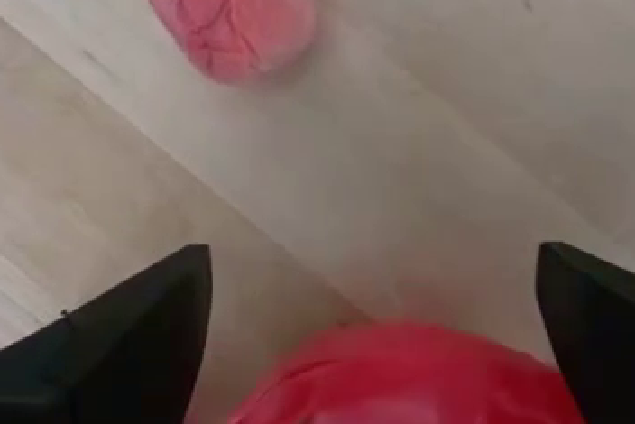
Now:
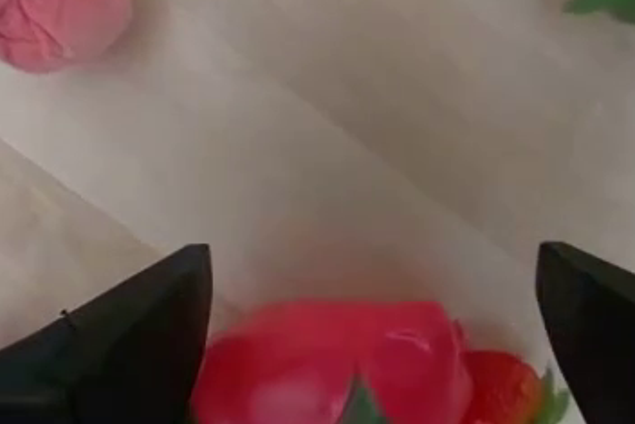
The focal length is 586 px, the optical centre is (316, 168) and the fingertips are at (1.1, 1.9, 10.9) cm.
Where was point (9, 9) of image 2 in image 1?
[219, 21]
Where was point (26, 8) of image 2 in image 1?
[234, 20]
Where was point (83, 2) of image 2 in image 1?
[283, 17]
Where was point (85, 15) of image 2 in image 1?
[283, 30]
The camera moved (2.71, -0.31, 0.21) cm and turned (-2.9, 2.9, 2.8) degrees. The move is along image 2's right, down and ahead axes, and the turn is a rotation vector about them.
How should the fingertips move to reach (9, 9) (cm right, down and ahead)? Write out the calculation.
In image 1: (219, 21)
Lens distortion: small
With the camera's turn undone = (219, 21) rotated by (2.9, -2.9, -2.8) degrees = (179, -7)
Parallax in x = 179 - 9 = 170 px
Pixels from centre = 179 - 316 = -137 px
Depth = (focal length * move right - pixels from centre * move ahead) / parallax = (586 * 2.71 - (-137) * 0.21) / 170 = (1588.06 - (-28.77)) / 170 = 1616.83 / 170 = 9.5 cm
Right of the camera = (x - centre x) * depth / focal length = (9 - 316) * 9.5 / 586 = -5.0 cm
Down from the camera = (y - centre y) * depth / focal length = (9 - 168) * 9.5 / 586 = -2.6 cm
Offset = (right, down, depth) - fingertips = (-5.0, -2.6, 9.5) - (1.1, 1.9, 10.9) = (-6.1, -4.5, -1.4) cm
Is that point where the fingertips would close? no
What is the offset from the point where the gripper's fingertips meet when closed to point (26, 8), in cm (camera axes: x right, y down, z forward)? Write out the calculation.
In image 1: (234, 20)
Lens distortion: small
With the camera's turn undone = (234, 20) rotated by (2.9, -2.9, -2.8) degrees = (194, -8)
Parallax in x = 194 - 26 = 168 px
Pixels from centre = 194 - 316 = -122 px
Depth = (focal length * move right - pixels from centre * move ahead) / parallax = (586 * 2.71 - (-122) * 0.21) / 168 = (1588.06 - (-25.62)) / 168 = 1613.68 / 168 = 9.6 cm
Right of the camera = (x - centre x) * depth / focal length = (26 - 316) * 9.6 / 586 = -4.8 cm
Down from the camera = (y - centre y) * depth / focal length = (8 - 168) * 9.6 / 586 = -2.6 cm
Offset = (right, down, depth) - fingertips = (-4.8, -2.6, 9.6) - (1.1, 1.9, 10.9) = (-5.9, -4.5, -1.3) cm
Is that point where the fingertips would close? no
